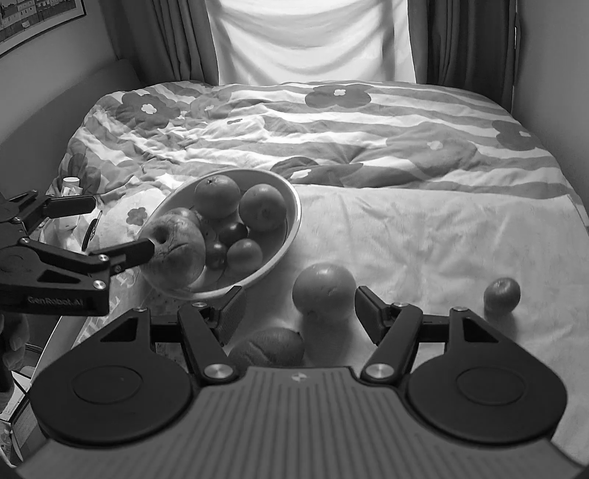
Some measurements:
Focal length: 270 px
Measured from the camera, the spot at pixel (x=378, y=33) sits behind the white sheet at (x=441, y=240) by 88 cm.
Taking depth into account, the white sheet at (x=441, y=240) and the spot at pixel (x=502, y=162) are 59 cm apart.
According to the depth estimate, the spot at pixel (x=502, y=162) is 62 cm from the camera.
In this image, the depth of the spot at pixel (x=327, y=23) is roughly 116 cm.
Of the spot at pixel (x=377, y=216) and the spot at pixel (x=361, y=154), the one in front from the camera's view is the spot at pixel (x=377, y=216).
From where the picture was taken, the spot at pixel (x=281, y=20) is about 118 cm away.
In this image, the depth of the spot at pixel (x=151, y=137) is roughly 98 cm.
